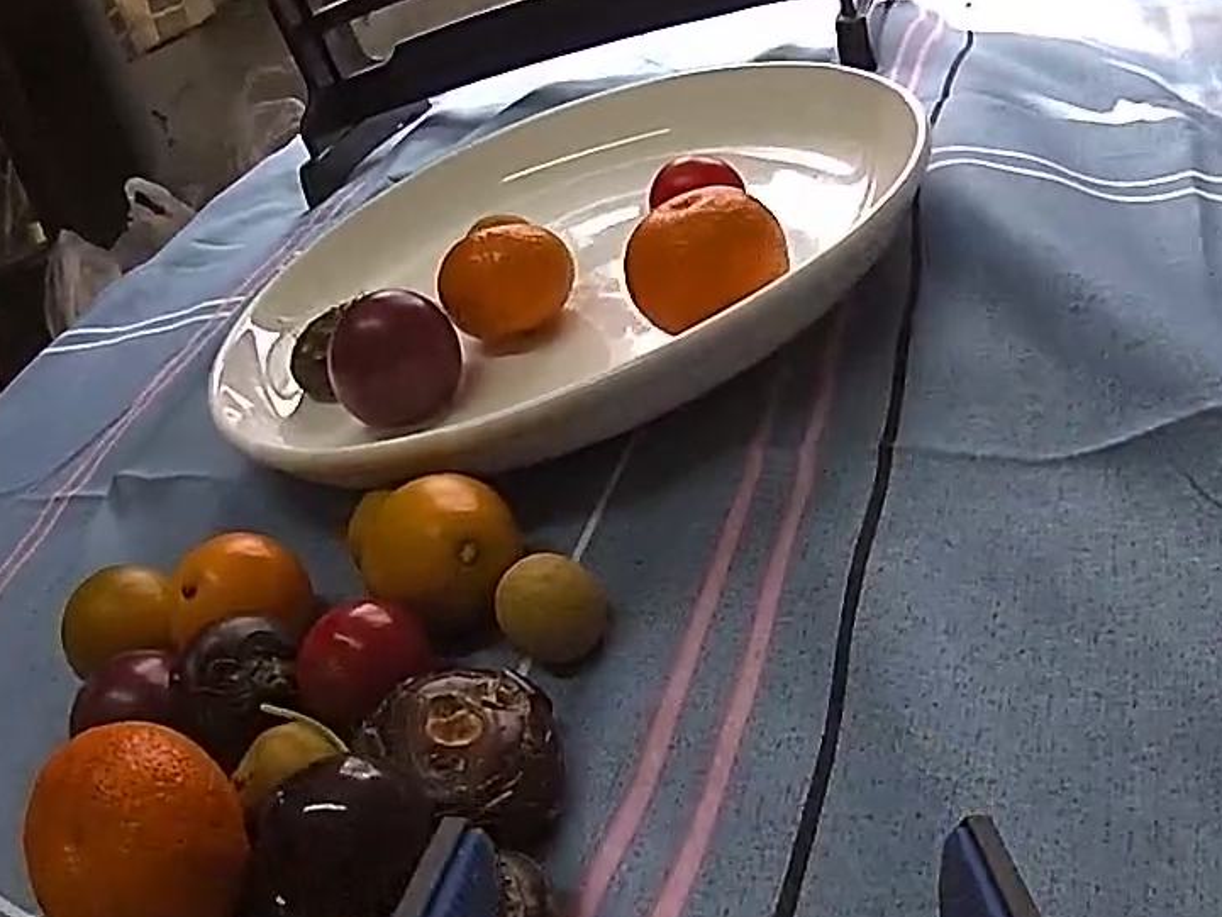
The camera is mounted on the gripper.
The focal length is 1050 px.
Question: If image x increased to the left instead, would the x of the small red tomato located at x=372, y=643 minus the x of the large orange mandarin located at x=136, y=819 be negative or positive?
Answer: Negative.

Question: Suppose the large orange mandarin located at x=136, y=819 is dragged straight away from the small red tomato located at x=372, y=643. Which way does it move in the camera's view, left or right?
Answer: Left.

